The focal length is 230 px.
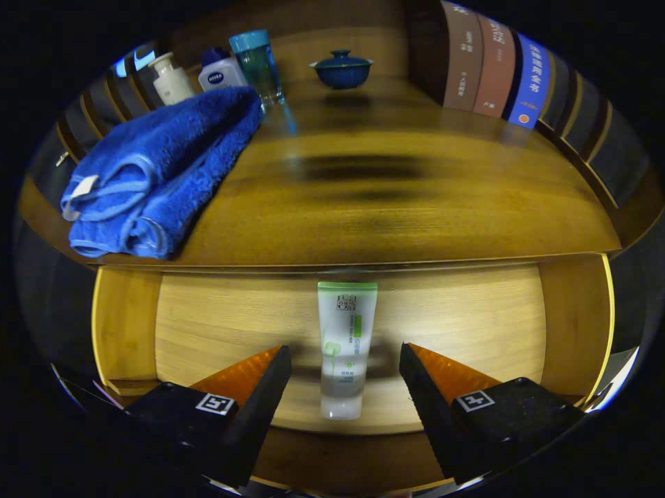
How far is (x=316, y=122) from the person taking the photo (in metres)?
0.167

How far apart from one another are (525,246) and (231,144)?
0.212m

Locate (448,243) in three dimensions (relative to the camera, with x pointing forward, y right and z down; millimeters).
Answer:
(100, 56, -4)

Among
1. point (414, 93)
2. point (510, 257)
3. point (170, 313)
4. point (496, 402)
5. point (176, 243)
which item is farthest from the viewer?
point (170, 313)

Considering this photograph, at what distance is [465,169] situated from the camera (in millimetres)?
122

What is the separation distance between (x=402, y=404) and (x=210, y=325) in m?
0.224

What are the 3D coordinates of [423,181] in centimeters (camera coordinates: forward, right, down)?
(12.0, 5.2, -4.6)

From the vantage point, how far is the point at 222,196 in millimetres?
137

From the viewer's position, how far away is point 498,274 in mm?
197

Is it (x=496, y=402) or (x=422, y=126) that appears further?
(x=422, y=126)

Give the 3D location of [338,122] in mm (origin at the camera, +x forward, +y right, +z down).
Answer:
(163, 3, -123)

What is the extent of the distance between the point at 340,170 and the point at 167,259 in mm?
128

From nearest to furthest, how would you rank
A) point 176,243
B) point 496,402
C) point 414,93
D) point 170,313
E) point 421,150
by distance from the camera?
point 496,402, point 176,243, point 421,150, point 414,93, point 170,313

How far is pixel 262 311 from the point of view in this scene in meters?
0.216

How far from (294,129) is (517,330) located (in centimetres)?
31.7

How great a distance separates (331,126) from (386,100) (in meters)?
0.085

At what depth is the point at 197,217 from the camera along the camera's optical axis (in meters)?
0.129

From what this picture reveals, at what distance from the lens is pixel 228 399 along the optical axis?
0.063 metres

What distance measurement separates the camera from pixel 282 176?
13.6 centimetres

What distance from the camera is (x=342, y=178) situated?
128 millimetres

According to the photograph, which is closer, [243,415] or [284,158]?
[243,415]

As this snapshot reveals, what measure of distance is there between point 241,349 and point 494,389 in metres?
0.227

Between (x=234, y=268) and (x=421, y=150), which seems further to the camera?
(x=421, y=150)
